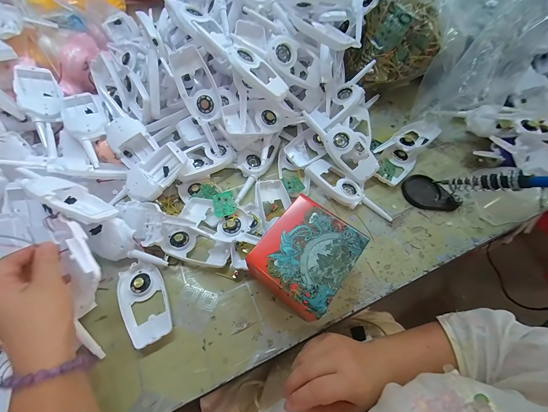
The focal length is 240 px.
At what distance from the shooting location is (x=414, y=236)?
1.305 feet

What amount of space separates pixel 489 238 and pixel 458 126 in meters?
0.250

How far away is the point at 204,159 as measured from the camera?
437 millimetres

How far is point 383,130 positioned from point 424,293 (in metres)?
0.817

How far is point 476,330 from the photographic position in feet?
0.982

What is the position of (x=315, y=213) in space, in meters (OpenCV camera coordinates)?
(0.053, 0.010, 0.311)

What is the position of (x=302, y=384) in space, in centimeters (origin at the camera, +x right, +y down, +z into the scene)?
(2.9, 18.0, 24.2)

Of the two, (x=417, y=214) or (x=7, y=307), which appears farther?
(x=417, y=214)

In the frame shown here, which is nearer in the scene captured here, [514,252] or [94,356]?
[94,356]

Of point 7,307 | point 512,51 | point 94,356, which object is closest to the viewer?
point 7,307

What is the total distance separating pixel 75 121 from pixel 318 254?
443mm

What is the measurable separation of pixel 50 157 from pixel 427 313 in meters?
1.274

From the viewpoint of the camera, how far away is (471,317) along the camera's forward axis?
0.318 metres

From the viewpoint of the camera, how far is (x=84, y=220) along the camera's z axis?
31.0cm

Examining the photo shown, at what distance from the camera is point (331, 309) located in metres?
0.346

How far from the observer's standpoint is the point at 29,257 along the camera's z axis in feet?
0.824

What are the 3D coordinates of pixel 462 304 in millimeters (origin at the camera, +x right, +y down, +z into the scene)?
(770, 402, 975)

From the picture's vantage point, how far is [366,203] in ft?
1.382

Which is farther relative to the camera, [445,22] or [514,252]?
[514,252]

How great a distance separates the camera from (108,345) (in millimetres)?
320

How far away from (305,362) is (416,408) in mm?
104

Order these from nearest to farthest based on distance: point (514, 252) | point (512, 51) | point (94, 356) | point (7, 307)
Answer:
point (7, 307) < point (94, 356) < point (512, 51) < point (514, 252)

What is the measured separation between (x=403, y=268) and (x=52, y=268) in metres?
0.450
